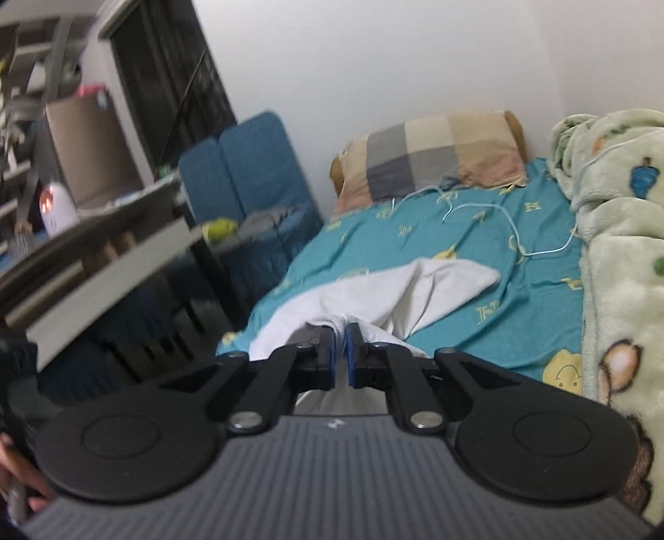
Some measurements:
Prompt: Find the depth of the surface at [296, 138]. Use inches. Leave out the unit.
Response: 55.9

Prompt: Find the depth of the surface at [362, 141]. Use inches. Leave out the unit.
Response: 47.0

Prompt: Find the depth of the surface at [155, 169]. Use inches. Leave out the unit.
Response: 73.2

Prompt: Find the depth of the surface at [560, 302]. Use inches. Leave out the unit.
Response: 14.6

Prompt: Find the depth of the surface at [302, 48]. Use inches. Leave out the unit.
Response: 46.9

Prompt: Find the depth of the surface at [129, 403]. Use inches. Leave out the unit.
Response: 2.0

